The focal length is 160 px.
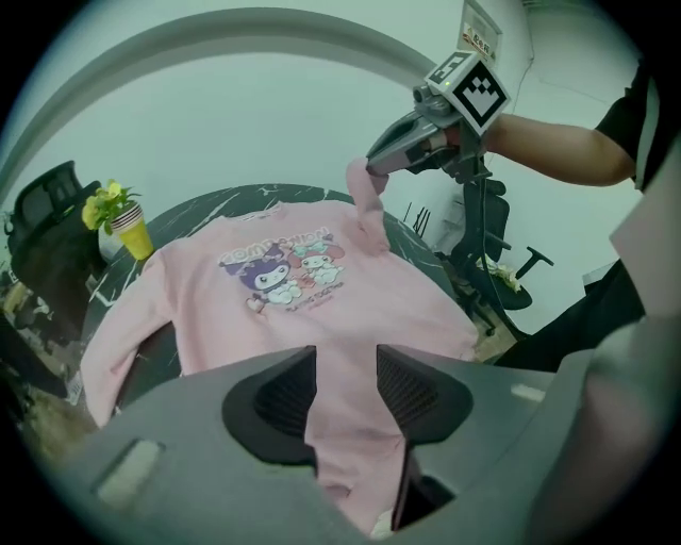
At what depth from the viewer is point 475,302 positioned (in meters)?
1.034

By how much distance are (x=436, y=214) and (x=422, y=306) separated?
1.337 metres

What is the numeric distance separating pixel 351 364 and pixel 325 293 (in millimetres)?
101

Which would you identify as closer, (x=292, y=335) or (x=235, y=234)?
(x=292, y=335)

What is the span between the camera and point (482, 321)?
1111 mm

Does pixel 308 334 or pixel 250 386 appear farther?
pixel 308 334

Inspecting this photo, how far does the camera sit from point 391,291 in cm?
23.8

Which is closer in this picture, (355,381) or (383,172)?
(355,381)

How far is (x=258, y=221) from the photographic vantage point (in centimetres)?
32.7

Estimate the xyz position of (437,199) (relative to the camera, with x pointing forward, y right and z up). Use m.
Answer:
(1.147, 0.766, 0.562)

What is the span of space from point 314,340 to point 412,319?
0.130 meters

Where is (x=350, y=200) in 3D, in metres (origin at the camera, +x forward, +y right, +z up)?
(0.532, 0.023, 0.235)

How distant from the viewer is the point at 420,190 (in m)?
1.090

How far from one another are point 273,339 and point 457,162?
0.309 metres

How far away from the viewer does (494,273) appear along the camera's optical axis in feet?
2.817

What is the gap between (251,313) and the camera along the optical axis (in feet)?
0.582

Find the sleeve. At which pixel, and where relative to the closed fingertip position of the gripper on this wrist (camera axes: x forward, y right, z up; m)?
(367,208), offset (0.113, 0.026, 0.140)

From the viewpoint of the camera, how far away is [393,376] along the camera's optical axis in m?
0.078
